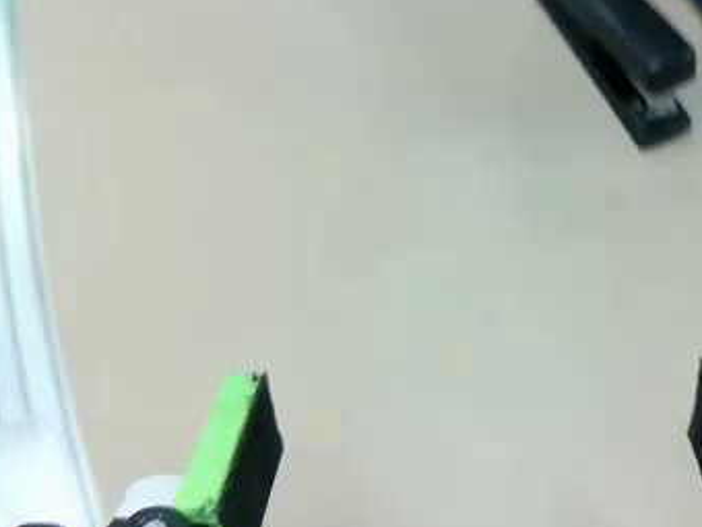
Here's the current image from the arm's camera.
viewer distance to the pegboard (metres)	Not in frame.
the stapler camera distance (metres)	0.337
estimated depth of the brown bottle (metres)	No brown bottle visible.
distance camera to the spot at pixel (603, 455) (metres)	0.303
